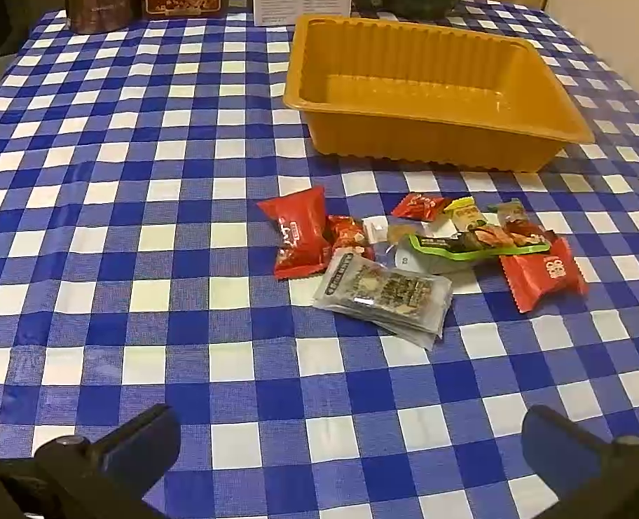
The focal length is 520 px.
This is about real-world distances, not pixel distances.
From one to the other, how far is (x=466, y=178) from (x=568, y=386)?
21.6 centimetres

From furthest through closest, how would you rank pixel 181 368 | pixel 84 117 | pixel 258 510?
pixel 84 117, pixel 181 368, pixel 258 510

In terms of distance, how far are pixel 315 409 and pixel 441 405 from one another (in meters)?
0.076

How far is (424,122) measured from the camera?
0.415 metres

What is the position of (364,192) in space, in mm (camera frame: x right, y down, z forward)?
(37, -56, 433)

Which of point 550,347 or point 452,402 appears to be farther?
point 550,347

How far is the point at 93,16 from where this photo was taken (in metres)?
0.610

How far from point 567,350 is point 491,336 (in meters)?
0.058

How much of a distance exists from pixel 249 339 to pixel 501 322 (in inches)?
6.76

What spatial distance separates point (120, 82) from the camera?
538 millimetres

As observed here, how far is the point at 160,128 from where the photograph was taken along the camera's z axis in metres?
0.480

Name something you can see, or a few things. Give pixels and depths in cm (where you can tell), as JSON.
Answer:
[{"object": "green-edged packet", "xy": [470, 246], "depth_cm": 34.7}, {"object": "empty orange tray", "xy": [544, 120]}, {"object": "red packet", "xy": [544, 274], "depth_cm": 34.6}, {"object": "clear grey packet", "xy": [386, 295]}]

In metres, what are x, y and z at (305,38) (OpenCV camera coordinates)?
(-0.016, -0.224, 0.495)

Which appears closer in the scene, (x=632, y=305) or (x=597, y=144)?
(x=632, y=305)

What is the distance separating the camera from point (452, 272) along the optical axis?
14.73 inches

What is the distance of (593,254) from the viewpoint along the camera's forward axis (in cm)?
39.8

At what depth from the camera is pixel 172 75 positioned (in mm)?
553

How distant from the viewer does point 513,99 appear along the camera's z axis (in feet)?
1.794
